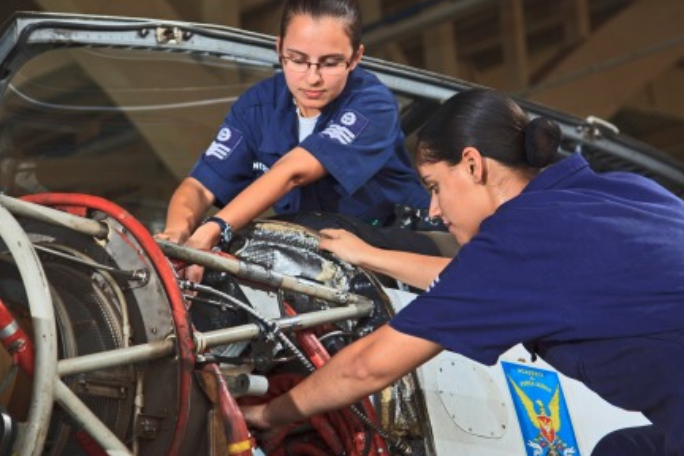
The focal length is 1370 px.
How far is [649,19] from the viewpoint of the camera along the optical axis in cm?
1207

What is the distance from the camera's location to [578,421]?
3652 mm

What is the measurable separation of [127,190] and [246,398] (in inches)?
71.6

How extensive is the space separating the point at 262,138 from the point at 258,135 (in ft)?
0.05

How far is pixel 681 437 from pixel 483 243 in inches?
19.4

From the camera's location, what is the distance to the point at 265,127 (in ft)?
12.7

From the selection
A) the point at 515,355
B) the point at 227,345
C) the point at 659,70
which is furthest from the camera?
the point at 659,70

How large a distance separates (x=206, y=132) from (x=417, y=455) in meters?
1.86

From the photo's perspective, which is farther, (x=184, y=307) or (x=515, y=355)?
(x=515, y=355)

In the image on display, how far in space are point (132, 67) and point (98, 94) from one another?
12.3 inches

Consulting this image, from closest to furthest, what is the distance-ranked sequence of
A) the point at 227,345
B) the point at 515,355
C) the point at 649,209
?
the point at 649,209
the point at 227,345
the point at 515,355

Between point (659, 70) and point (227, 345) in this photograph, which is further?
point (659, 70)

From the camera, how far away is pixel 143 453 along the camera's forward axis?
2718mm

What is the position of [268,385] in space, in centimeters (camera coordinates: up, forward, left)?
(-35, 303, 16)

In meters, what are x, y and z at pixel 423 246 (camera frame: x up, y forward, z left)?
(-0.05, 3.66, -0.22)

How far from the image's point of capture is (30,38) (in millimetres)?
3788

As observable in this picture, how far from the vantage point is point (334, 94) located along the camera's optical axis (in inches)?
142

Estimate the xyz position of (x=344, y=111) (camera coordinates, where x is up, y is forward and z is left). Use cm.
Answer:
(31, 366, -1)

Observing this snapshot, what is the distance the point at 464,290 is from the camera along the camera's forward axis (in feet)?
8.20

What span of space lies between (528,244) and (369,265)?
961mm

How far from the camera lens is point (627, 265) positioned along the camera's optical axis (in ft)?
8.01

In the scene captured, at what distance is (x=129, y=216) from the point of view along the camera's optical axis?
284cm
